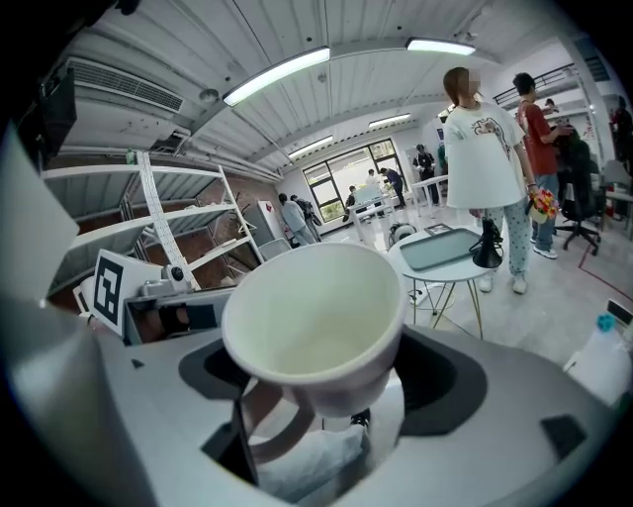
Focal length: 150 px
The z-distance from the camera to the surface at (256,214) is 239.5 cm.
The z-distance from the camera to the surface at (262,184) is 411.8 cm.
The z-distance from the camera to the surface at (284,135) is 283.6 cm.
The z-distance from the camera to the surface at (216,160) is 200.7 cm.
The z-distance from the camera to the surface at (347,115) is 266.2 cm.
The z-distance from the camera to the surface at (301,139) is 293.9 cm.
